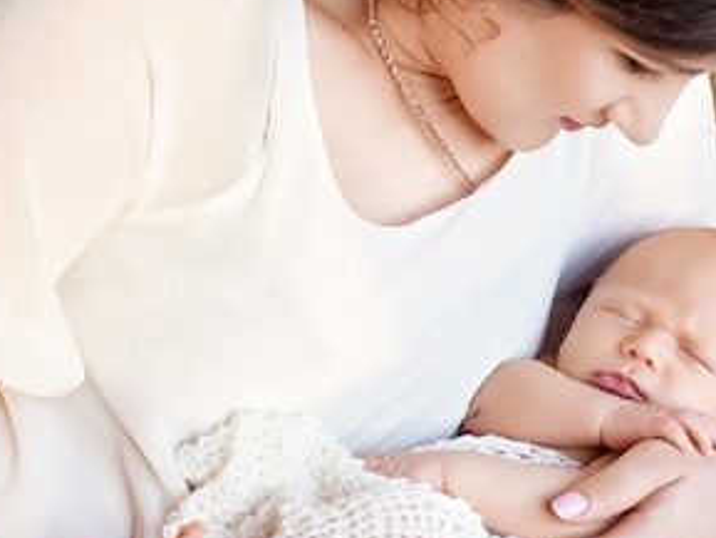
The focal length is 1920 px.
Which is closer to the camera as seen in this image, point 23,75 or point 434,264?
point 23,75

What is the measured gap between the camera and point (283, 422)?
1.40 m

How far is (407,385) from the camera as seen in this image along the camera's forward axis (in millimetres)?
1507

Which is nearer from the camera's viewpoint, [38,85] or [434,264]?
[38,85]

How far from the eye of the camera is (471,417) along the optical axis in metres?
1.58

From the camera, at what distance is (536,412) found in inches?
60.2

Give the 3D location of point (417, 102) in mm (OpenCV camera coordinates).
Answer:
(46, -128, 1483)

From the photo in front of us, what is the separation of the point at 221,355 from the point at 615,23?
368mm

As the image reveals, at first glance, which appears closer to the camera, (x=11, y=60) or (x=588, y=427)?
(x=11, y=60)

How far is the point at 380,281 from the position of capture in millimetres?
1449

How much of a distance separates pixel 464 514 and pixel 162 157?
0.32 meters

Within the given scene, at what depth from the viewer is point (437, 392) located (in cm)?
154

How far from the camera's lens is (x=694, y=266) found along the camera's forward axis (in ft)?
5.35

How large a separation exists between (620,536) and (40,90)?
534 mm

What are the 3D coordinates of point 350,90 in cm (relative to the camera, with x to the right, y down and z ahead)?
(-1, -13, 145)

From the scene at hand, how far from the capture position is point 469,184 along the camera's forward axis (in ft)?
5.03

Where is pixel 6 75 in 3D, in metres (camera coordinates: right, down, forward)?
(-0.22, -0.12, 1.21)

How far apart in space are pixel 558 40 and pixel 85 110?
0.33 meters

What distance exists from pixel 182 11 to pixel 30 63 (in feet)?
0.41

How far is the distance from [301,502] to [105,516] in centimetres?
14

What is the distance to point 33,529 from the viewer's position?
1358 mm
